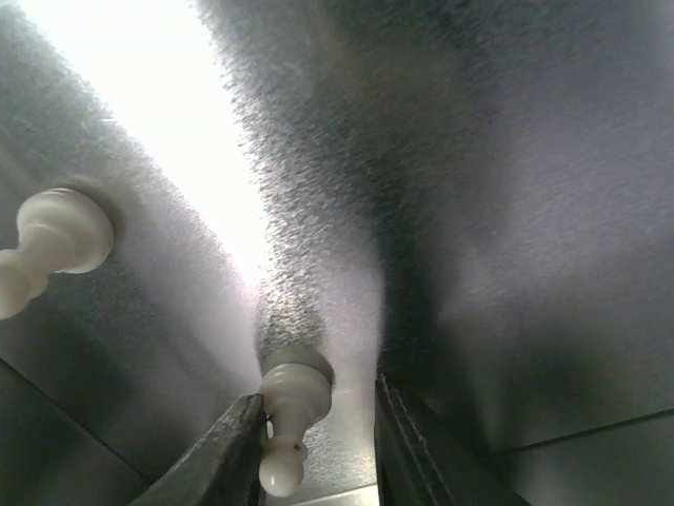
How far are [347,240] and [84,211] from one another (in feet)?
0.150

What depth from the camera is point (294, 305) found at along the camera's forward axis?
0.089m

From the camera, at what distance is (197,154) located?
0.243 ft

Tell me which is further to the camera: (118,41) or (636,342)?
(636,342)

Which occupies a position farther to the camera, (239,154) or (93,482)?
(93,482)

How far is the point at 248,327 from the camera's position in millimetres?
93

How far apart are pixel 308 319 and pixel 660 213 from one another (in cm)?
6.4

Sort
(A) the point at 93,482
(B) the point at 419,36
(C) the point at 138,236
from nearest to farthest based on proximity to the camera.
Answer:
(B) the point at 419,36, (C) the point at 138,236, (A) the point at 93,482

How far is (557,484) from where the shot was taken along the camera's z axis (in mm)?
110

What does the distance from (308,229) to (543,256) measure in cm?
4.2

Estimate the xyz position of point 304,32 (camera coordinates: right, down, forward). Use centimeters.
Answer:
(-0.5, -3.1, 6.4)

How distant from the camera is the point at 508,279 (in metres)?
0.083

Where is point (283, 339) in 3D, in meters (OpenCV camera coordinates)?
(-0.011, 0.018, 0.094)

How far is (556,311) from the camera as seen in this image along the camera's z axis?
0.086 meters

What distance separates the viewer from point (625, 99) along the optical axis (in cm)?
6.6

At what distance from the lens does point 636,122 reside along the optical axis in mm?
68

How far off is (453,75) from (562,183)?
2.5 centimetres
